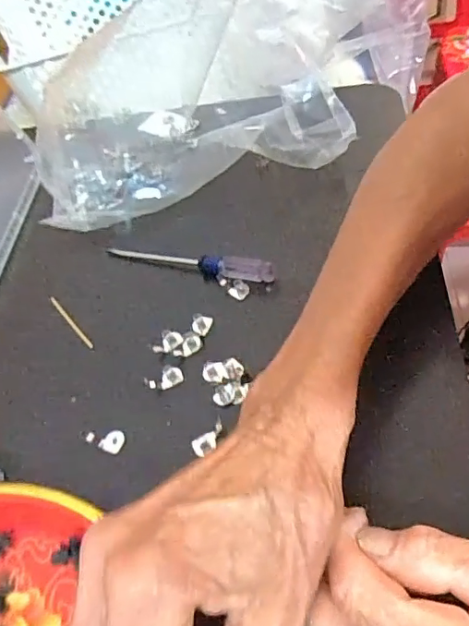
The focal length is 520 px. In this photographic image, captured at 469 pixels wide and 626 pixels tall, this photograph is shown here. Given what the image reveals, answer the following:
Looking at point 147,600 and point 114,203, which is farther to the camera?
point 114,203

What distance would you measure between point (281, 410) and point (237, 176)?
0.830 ft

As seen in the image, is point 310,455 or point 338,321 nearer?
point 310,455

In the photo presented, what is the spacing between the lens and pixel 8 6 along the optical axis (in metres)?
0.74

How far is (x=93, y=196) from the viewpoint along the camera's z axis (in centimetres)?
43.2

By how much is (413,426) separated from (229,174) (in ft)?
0.92

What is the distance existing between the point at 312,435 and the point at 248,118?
0.34m

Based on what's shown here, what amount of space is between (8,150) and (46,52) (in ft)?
1.26

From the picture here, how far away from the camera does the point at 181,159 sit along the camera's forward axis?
1.448 feet

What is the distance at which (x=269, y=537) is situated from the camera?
0.16 metres

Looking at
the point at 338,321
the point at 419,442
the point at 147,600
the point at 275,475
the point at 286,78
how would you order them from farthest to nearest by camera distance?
the point at 419,442
the point at 286,78
the point at 338,321
the point at 275,475
the point at 147,600

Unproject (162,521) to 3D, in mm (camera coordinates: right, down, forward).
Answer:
(-20, 65, 165)

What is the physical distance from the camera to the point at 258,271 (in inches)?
13.36

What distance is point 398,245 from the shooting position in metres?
0.23

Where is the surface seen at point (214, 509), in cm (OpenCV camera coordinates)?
(-0.5, 6.3, 16.6)

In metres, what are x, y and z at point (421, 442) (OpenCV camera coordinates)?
(0.176, 0.123, 0.456)

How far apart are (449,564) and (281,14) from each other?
1.398 feet

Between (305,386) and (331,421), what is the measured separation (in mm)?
17

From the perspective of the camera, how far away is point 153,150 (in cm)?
46.0

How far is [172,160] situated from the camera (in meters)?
0.44

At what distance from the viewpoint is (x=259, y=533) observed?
0.16 meters

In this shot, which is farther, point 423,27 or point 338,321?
point 423,27

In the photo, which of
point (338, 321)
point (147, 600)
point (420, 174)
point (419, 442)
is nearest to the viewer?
point (147, 600)
